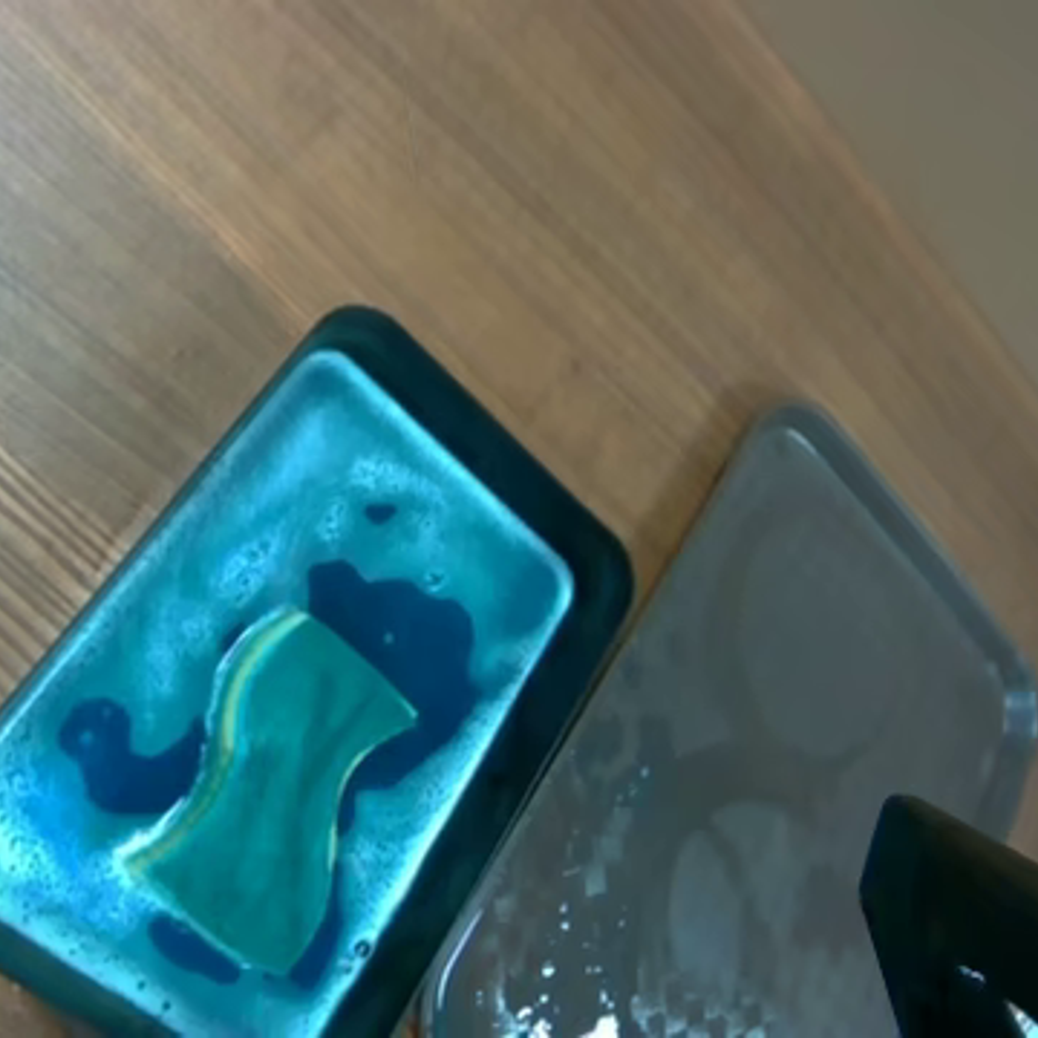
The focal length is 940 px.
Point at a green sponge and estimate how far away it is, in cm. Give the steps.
Pixel: (237, 854)
Endpoints: (197, 930), (350, 645)
Apparent span = √((350 - 197)² + (930 - 645)²) = 323 px
Actual span ≈ 12.2 cm
Distance = focal length × actual span / apparent span = 940 × 12.2 / 323 = 35.5 cm
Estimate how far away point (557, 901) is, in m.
0.422
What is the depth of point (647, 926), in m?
0.443
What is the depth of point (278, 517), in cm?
38.5
